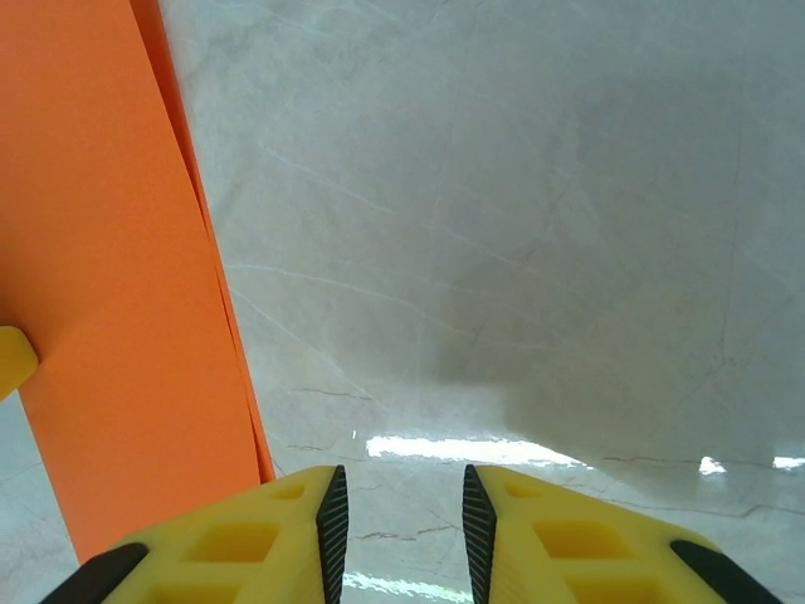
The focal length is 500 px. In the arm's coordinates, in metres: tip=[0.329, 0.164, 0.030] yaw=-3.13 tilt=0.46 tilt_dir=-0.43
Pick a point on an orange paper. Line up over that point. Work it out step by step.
Orange paper: pixel (138, 399)
Spot straight below the gripper: (442, 436)
Offset right in the picture ≈ -0.098 m
Offset up in the picture ≈ -0.009 m (measured in the arm's xy plane; from this camera angle, the point appears above the landing spot)
Picture right, in the arm's axes = (cos(yaw), sin(yaw)) = (cos(-3.13), sin(-3.13)) = (-1.000, -0.012)
Picture up, in the arm's axes = (-sin(yaw), cos(yaw)) = (0.012, -1.000)
Move = offset right · picture right + offset up · picture up = -0.098 · (-1.000, -0.012) + (-0.009) · (0.012, -1.000) = (0.098, 0.010) m
New position = tip + move = (0.329, 0.164) + (0.098, 0.010) = (0.427, 0.174) m
Distance to move = √(0.098² + 0.010²) = 0.099 m
Lined up already (within 0.02 m)? 0.099 ≥ 0.02, so no
